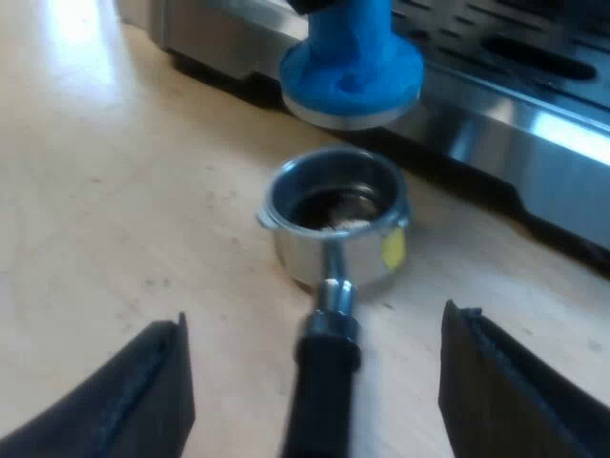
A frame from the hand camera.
### need distance the machine seen at <534, 104> to the yellow sticker seen at <394, 247>
Reply in plain English.
Straight-line distance, the machine seen at <534, 104> to the yellow sticker seen at <394, 247>: 3.5 in.

### At what distance from the camera does the yellow sticker seen at <394, 247> appear? Use a full sentence.
Looking through the camera, the yellow sticker seen at <394, 247> is about 9.0 in away.

### Which is the far one, the surface at <402, 94> or the machine seen at <534, 104>? Use a full sentence.
For the surface at <402, 94> versus the machine seen at <534, 104>, the deeper object is the machine seen at <534, 104>.

### Estimate how far from the lens the holder seen at <335, 204> is. Use a full sentence.
The holder seen at <335, 204> appears at a camera distance of 10.2 in.

### Depth-wise, how much farther is the surface at <435, 425> than the surface at <351, 40>? Use a full sentence.
The distance from the camera to the surface at <435, 425> exceeds that to the surface at <351, 40> by 1.2 in.

### Range to the handle seen at <321, 391>? Use a full sentence.
The camera is separated from the handle seen at <321, 391> by 7.6 in.

### Estimate how far from the lens the surface at <270, 322> is. Answer in a sentence.
The camera's distance to the surface at <270, 322> comes out to 9.5 in.

### Given the surface at <228, 272> and the surface at <77, 170>, return the one farther from the camera. Use a full sentence.
Of the pair the surface at <228, 272> and the surface at <77, 170>, the one farther out is the surface at <77, 170>.

